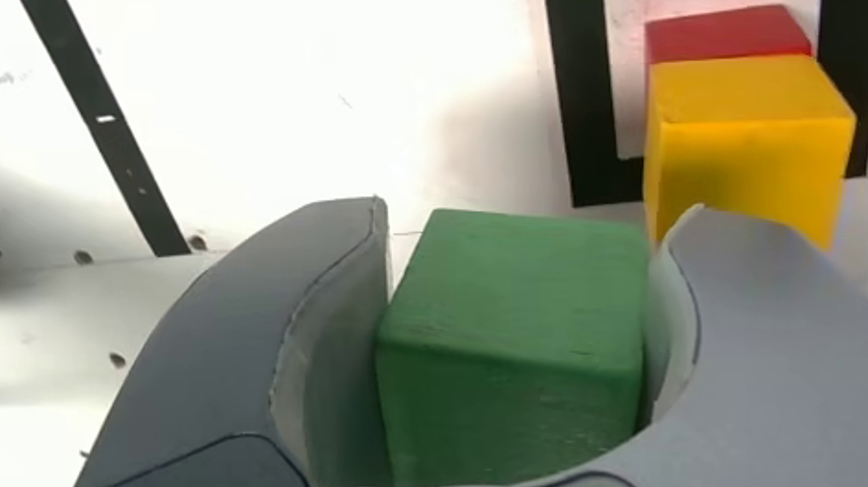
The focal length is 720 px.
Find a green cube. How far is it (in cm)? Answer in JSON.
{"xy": [510, 335], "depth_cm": 10.7}
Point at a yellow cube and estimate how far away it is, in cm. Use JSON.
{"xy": [747, 133], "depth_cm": 16.0}
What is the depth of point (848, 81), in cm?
22.5
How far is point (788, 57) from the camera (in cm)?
18.3
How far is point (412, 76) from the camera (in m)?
0.26
